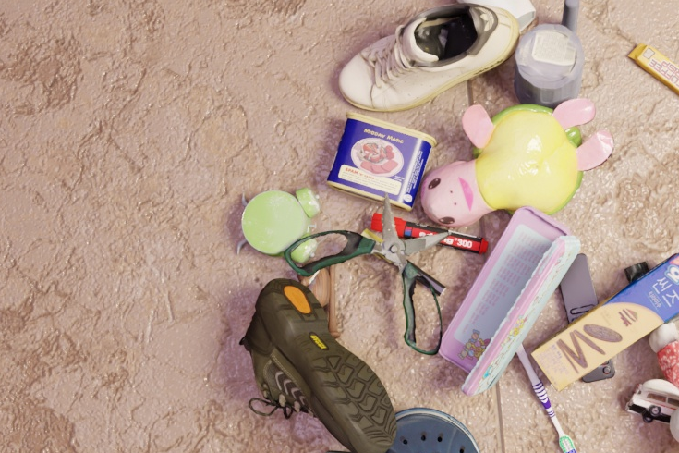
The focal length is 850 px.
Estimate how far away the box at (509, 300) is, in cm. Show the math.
Opposite edges: (564, 226), (461, 390)
Actual span across the view ≈ 21.9 cm
Apparent span = √((564 − 461)² + (390 − 226)²) = 194 px
Depth = focal length × actual span / apparent span = 850 × 21.9 / 194 = 96.0 cm
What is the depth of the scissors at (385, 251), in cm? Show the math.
Opposite edges: (283, 251), (437, 350)
Actual span across the view ≈ 21.8 cm
Apparent span = √((437 − 283)² + (350 − 251)²) = 183 px
Depth = focal length × actual span / apparent span = 850 × 21.8 / 183 = 101.3 cm
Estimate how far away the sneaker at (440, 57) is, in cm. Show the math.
Opposite edges: (343, 98), (509, 14)
Actual span across the view ≈ 22.1 cm
Apparent span = √((509 − 343)² + (98 − 14)²) = 186 px
Depth = focal length × actual span / apparent span = 850 × 22.1 / 186 = 101.0 cm
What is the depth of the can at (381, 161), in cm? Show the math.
Opposite edges: (337, 147), (424, 174)
Actual span across the view ≈ 11.2 cm
Apparent span = √((424 − 337)² + (174 − 147)²) = 91 px
Depth = focal length × actual span / apparent span = 850 × 11.2 / 91 = 104.6 cm
